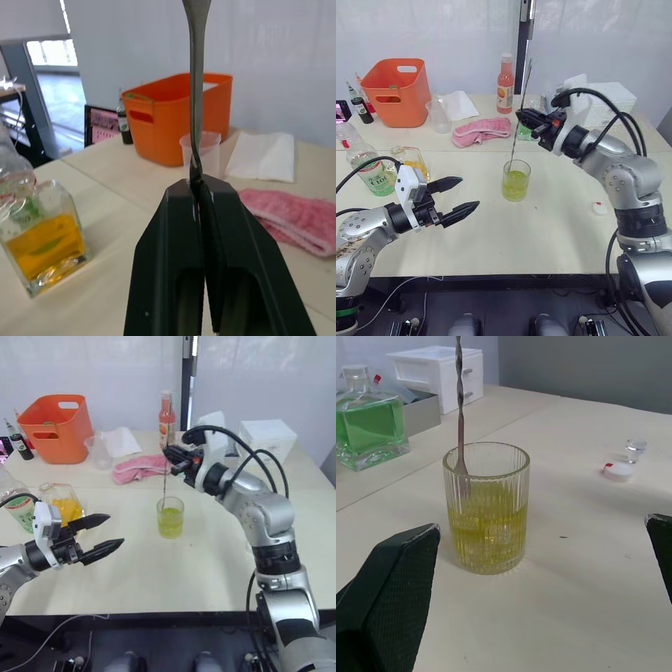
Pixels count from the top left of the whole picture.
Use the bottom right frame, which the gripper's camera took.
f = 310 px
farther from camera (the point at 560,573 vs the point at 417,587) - The point at 560,573.
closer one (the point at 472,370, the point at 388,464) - The point at 388,464.
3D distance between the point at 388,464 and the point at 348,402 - 94 millimeters.
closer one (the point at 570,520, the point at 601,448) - The point at 570,520.
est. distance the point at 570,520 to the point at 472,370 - 483 millimeters.
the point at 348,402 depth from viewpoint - 399 millimeters.
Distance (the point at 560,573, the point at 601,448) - 287 millimeters.
